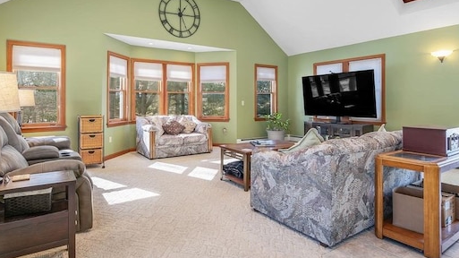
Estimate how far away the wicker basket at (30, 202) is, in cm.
200.0
